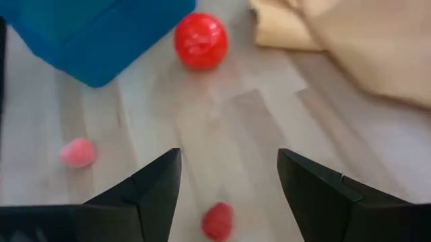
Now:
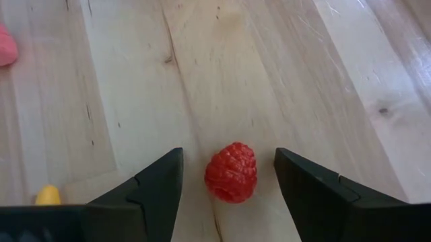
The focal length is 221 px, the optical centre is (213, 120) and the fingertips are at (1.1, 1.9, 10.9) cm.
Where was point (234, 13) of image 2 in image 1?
[216, 117]
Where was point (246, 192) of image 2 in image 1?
[225, 233]
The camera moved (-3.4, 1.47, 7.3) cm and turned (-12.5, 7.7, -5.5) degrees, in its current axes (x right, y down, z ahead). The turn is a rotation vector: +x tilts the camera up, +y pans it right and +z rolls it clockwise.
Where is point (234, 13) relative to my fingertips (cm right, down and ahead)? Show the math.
In image 1: (216, 117)
Lens distortion: small
With the camera's turn undone = (216, 117) rotated by (12.5, -7.7, 5.5) degrees = (188, 67)
Shift in y = 67 - 13 = 54 px
Pixels from centre = 67 - 120 = -53 px
Depth = (focal length · move down - pixels from centre · move ahead) / shift = (221 · 1.47 - (-53) · 7.3) / 54 = (324.87 - (-386.9)) / 54 = 711.77 / 54 = 13.2 cm
Right of the camera = (x - centre x) · depth / focal length = (234 - 213) · 13.2 / 221 = 1.3 cm
Down from the camera = (y - centre y) · depth / focal length = (13 - 120) · 13.2 / 221 = -6.4 cm
From the fingertips = (right, down, depth) - fingertips = (1.3, -6.4, 13.2) - (1.1, 1.9, 10.9) = (0.2, -8.3, 2.3) cm
Between the fingers? no
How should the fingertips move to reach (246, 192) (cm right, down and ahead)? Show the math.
In image 1: (225, 233)
Lens distortion: small
With the camera's turn undone = (225, 233) rotated by (12.5, -7.7, 5.5) degrees = (188, 177)
Shift in x = 188 - 246 = -58 px
Pixels from centre = 188 - 213 = -25 px
Depth = (focal length · move right - pixels from centre · move ahead) / shift = (221 · (-3.4) - (-25) · 7.3) / (-58) = (-751.4 - (-182.5)) / (-58) = -568.9 / (-58) = 9.8 cm
Right of the camera = (x - centre x) · depth / focal length = (246 - 213) · 9.8 / 221 = 1.5 cm
Down from the camera = (y - centre y) · depth / focal length = (192 - 120) · 9.8 / 221 = 3.2 cm
From the fingertips = (right, down, depth) - fingertips = (1.5, 3.2, 9.8) - (1.1, 1.9, 10.9) = (0.4, 1.3, -1.1) cm
Between the fingers? yes
